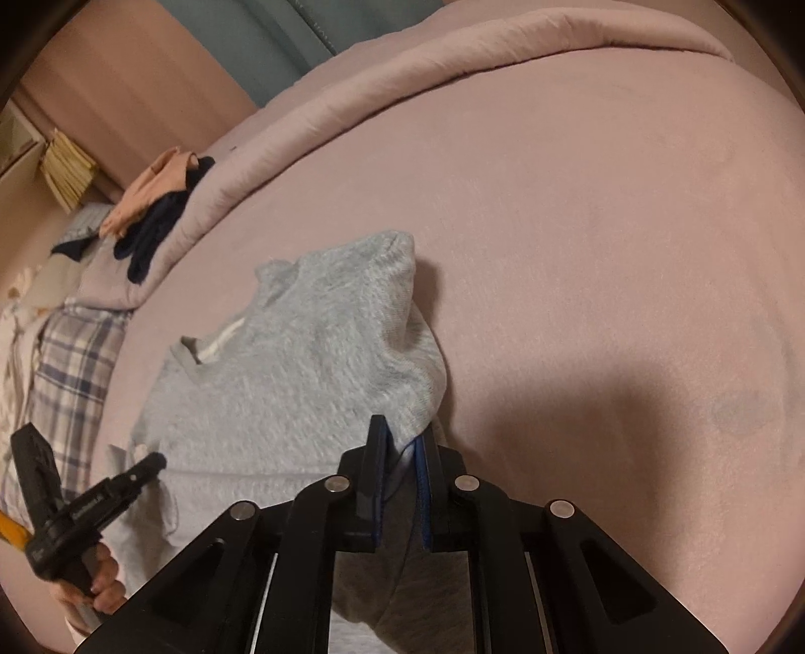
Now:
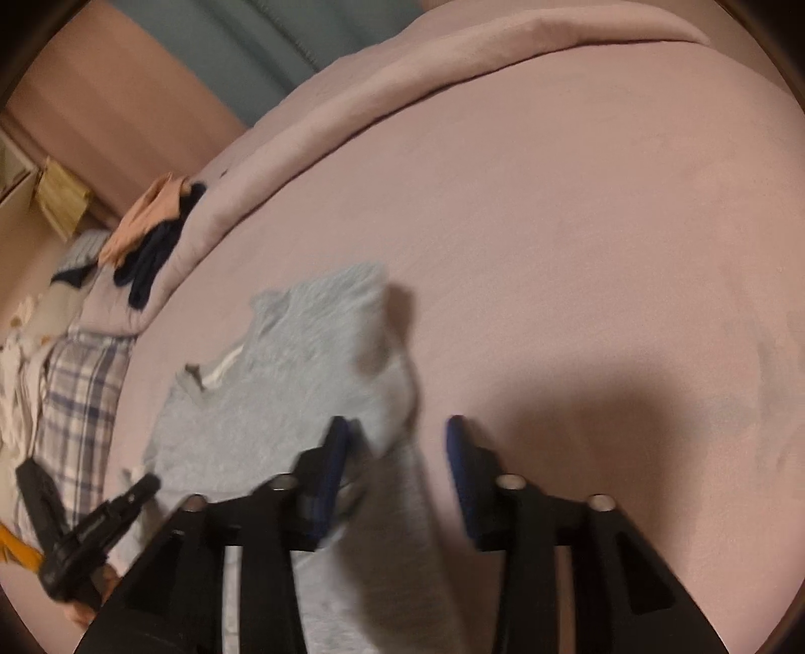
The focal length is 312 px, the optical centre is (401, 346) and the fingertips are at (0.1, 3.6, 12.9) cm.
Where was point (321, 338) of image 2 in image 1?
[336, 308]
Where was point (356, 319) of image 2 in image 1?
[385, 289]
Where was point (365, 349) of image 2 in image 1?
[396, 321]
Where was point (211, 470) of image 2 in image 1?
[214, 448]
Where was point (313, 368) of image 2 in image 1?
[326, 340]
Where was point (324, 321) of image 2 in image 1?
[340, 291]
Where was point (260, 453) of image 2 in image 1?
[270, 430]
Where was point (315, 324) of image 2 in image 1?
[329, 294]
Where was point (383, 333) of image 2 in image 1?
[411, 307]
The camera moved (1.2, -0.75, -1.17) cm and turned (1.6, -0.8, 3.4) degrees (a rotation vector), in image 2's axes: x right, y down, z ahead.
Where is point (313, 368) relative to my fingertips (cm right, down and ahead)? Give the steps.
Same point in image 1: (326, 340)
Lens distortion: too large to triangulate
Depth ≈ 17.7 cm
Right of the camera ≈ -5.2 cm
Down from the camera ≈ 1.3 cm
From the fingertips = (right, down, depth) - fingertips = (-5.2, 1.3, 17.7) - (0.1, 3.6, 12.9) = (-5.3, -2.3, 4.8) cm
Would closing now pinch that exact spot? no
